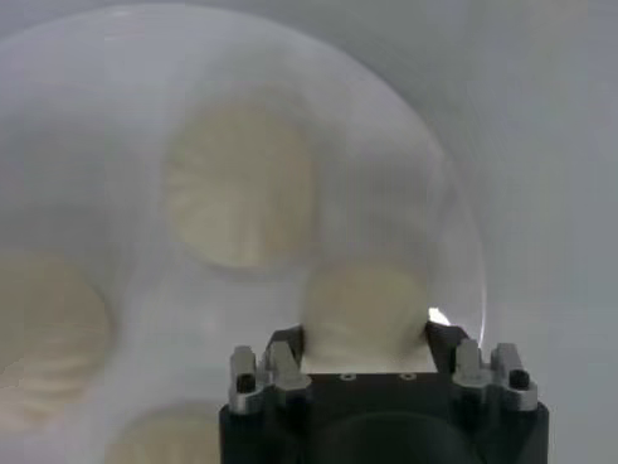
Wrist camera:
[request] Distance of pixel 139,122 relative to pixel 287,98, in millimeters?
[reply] It's about 75 mm.
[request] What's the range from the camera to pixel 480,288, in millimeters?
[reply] 240 mm.
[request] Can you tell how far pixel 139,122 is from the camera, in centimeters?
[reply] That's 21.4 cm.
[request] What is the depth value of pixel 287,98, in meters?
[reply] Somewhere near 0.221 m.
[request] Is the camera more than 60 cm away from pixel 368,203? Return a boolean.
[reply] false
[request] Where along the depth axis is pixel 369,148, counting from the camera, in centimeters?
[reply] 23.0 cm, roughly.
